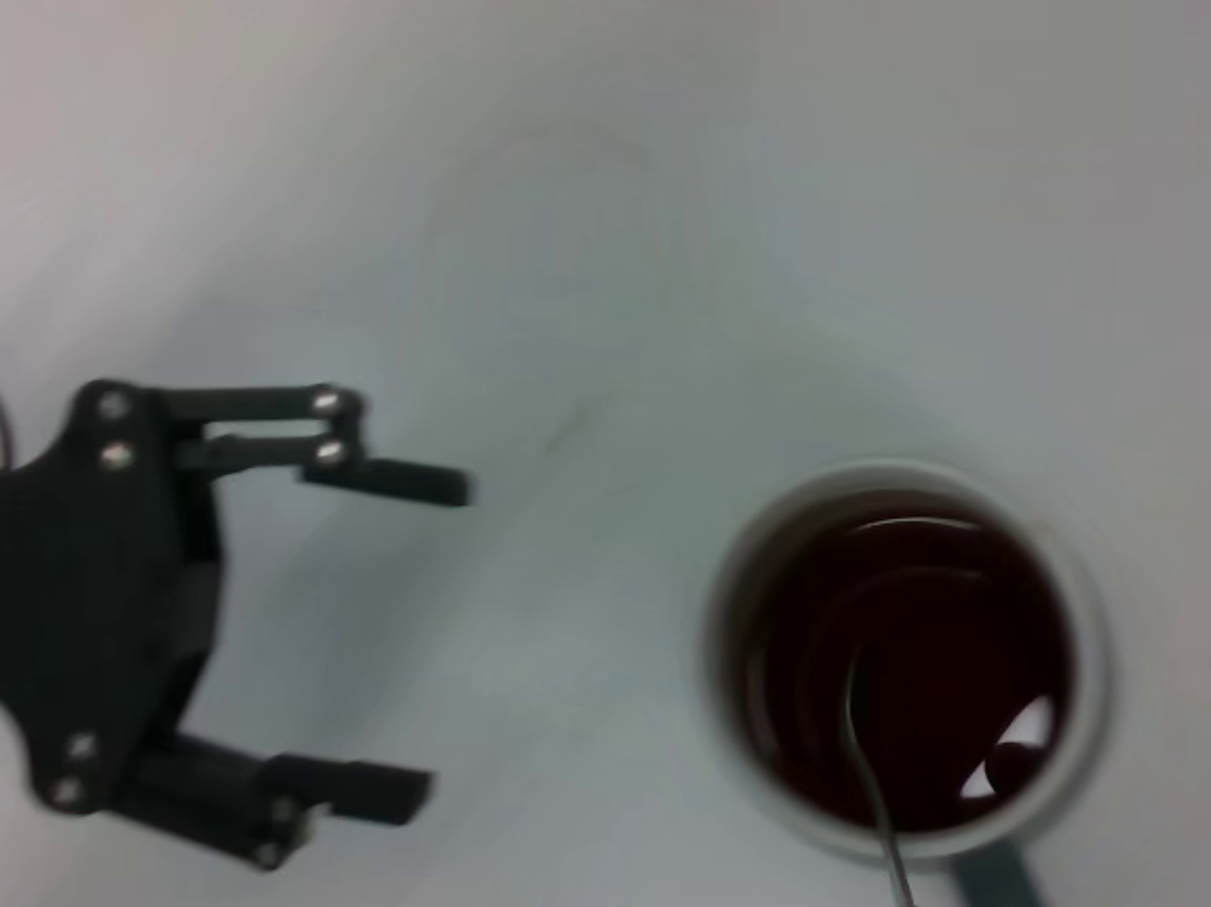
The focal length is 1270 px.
The cup at [1003, 897] and the liquid at [908, 591] sit about 8 centimetres from each other.
